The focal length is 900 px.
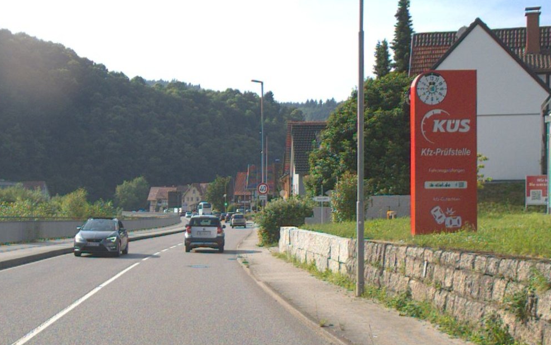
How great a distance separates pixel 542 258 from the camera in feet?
33.1

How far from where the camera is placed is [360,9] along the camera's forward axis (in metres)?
16.8

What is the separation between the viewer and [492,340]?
10.1 meters

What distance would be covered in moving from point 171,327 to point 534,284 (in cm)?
538

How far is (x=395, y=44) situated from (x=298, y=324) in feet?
187

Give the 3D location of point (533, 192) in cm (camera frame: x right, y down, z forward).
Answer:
(1175, 91, 4283)

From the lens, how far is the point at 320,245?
982 inches

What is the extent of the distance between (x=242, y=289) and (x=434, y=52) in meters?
35.7

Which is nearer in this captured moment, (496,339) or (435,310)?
(496,339)

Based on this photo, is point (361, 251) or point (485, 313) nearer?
point (485, 313)

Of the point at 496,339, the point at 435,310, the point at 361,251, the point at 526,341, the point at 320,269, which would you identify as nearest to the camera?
the point at 526,341

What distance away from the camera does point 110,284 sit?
20.4 metres

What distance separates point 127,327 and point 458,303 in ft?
14.8

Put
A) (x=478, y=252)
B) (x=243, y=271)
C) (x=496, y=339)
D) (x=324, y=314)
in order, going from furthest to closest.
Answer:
(x=243, y=271)
(x=324, y=314)
(x=478, y=252)
(x=496, y=339)

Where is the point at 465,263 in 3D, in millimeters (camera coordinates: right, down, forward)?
(2410, 1106, 11783)

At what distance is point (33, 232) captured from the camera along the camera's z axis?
143ft

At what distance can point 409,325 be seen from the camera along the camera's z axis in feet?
40.5

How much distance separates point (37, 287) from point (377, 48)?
5606cm

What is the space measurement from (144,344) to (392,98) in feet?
125

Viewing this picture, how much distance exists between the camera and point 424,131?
17.7 metres

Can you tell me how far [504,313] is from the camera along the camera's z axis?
1031 cm

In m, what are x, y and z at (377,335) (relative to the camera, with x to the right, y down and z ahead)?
(1.28, 1.96, 11.51)
